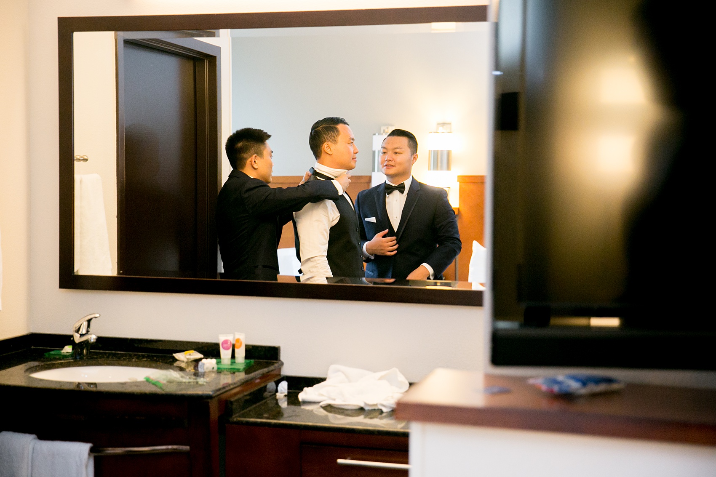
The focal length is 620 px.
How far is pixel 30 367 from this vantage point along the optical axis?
2.11 metres

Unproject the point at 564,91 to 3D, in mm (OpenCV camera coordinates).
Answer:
(315, -224, 943)

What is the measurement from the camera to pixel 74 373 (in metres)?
2.18

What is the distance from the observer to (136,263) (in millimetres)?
2328

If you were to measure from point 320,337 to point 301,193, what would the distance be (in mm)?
518

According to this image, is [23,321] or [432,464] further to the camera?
[23,321]

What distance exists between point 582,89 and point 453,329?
1275 mm

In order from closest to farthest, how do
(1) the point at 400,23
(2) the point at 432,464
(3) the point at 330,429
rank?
(2) the point at 432,464 → (3) the point at 330,429 → (1) the point at 400,23

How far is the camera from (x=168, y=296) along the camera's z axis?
7.60 ft

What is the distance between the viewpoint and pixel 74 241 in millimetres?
2354

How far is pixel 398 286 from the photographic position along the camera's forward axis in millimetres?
2102

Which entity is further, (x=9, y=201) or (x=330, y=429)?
(x=9, y=201)

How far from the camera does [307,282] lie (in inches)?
85.3

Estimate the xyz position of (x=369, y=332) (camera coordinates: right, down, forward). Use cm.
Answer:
(4, 33, 215)

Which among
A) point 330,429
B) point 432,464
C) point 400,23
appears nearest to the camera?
point 432,464

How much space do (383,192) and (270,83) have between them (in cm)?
54

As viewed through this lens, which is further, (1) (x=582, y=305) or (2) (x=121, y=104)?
(2) (x=121, y=104)

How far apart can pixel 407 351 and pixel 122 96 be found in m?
1.39

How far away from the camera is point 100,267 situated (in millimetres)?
2338

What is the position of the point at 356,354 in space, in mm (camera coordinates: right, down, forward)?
(-4, 409, 2174)

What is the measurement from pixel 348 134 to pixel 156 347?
3.53 feet

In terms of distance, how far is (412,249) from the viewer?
2.10 metres

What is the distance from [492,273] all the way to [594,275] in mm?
151
